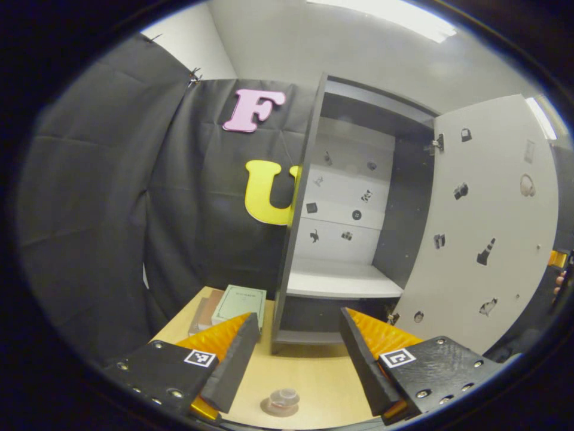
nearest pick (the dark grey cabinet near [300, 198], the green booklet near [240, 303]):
The dark grey cabinet.
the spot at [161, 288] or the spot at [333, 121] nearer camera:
The spot at [333, 121].
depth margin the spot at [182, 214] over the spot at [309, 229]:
5.5 inches.
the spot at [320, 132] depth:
27.6 inches.
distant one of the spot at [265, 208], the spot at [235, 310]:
The spot at [265, 208].
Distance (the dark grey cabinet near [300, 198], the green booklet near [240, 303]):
21.6 inches.
